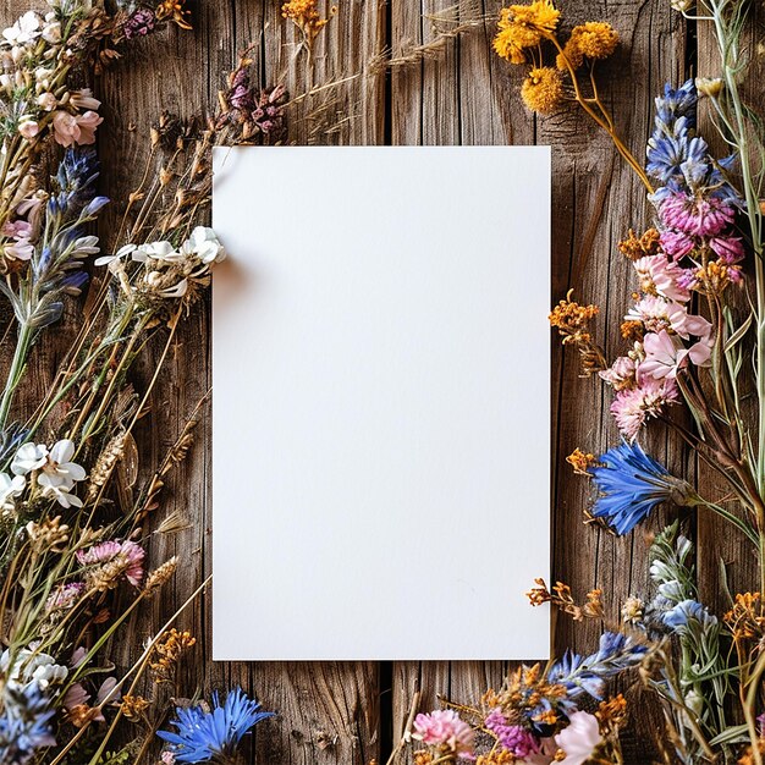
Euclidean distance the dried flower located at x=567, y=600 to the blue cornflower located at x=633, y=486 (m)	0.039
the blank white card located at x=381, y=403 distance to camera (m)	0.362
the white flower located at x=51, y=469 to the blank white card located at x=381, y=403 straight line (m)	0.099
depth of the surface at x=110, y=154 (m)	0.367
